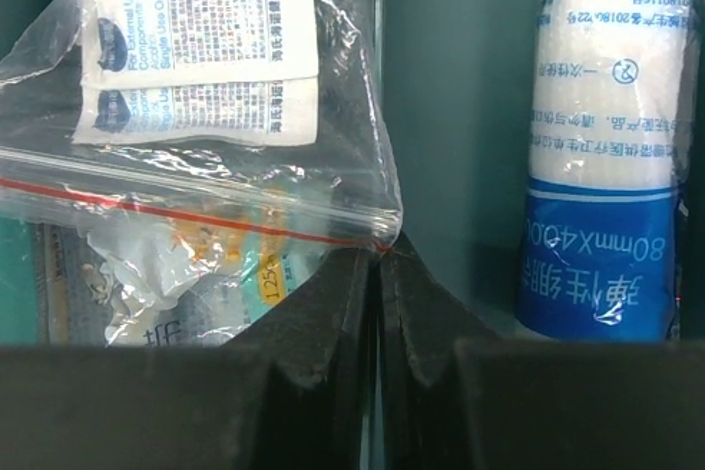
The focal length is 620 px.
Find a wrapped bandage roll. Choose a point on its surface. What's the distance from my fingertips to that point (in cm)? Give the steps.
Where the fingertips would meet: pixel (372, 240), depth ≈ 14.9 cm
Wrapped bandage roll: pixel (606, 151), depth ≈ 11.9 cm
Forward = object depth - fingertip depth = 11.9 - 14.9 = -3.0 cm
Right of the fingertips ≈ 4.5 cm
Down from the fingertips ≈ -2.1 cm
Total distance = √(forward² + right² + down²) = √((-3.0)² + 4.5² + (-2.1)²) = 5.8 cm
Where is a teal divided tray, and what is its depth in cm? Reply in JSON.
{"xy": [457, 36], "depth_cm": 16.0}
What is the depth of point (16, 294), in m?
0.120
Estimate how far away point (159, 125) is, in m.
0.119
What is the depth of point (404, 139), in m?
0.164
